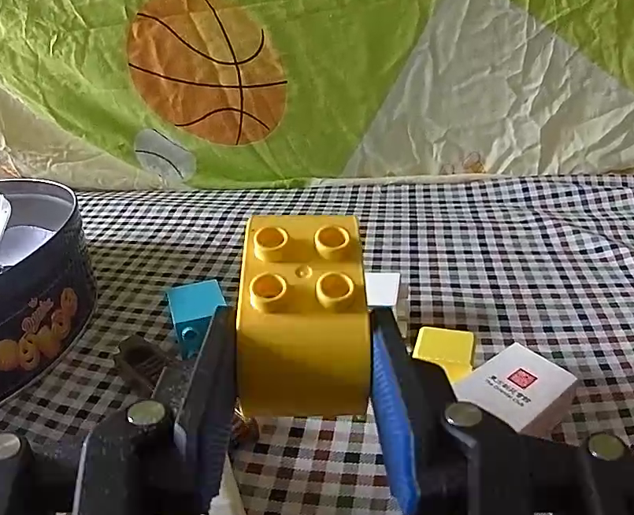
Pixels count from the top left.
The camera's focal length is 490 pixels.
distance camera to the checked cloth at <610, 285>: 300 mm
the blue block at <194, 313> z distance from camera: 257 mm
nearest pick (the yellow cube at <445, 350>, the spot at pixel <567, 387>): the spot at pixel <567, 387>
d(the white card box at <520, 383>, the chunky yellow plastic brick at <303, 324>): 135 mm
d_depth(the spot at pixel <598, 343>, the spot at pixel <423, 451>): 175 mm
est. distance the yellow cube at <445, 350> to the checked cloth at <610, 285>: 167 mm
the white card box at <520, 383> depth (from camera): 200 mm
estimated depth of the chunky yellow plastic brick at <303, 324>: 112 mm
